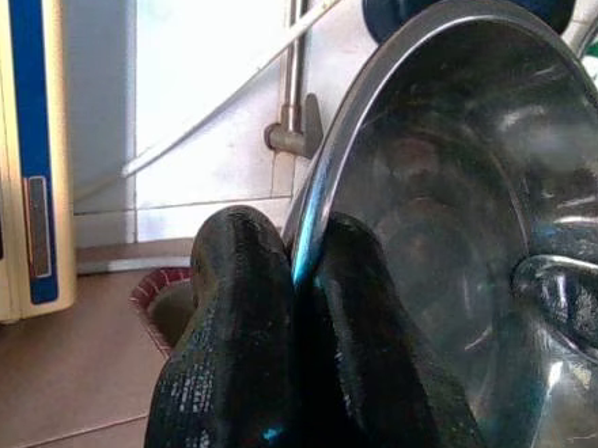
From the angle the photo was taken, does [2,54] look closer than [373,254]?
No

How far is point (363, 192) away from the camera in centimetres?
14.9

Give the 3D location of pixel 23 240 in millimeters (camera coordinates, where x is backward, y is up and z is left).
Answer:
(-333, -11, 174)

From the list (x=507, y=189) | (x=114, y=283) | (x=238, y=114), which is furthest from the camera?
(x=238, y=114)

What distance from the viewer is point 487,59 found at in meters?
0.158

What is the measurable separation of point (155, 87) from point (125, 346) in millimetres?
265

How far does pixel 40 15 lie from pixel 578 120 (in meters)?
0.279

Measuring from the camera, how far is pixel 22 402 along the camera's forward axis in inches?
11.93

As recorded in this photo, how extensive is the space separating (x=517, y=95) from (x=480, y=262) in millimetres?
55

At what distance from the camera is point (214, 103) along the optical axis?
551mm

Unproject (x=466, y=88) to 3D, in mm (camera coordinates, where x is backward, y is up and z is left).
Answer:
(-169, 41, -50)

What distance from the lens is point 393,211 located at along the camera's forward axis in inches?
6.30

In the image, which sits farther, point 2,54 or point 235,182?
point 235,182

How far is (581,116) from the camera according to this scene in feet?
0.601

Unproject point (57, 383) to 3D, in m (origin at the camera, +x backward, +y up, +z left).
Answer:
(-0.323, -0.098, 0.147)

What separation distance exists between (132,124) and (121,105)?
0.021m

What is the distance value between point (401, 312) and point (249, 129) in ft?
1.760

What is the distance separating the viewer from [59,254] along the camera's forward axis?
13.86 inches

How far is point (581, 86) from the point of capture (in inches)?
6.90

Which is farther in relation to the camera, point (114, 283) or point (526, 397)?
point (114, 283)

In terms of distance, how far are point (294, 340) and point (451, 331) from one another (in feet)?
0.397

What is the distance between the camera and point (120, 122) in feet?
1.679

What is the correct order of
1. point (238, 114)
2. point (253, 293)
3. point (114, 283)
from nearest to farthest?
point (253, 293)
point (114, 283)
point (238, 114)
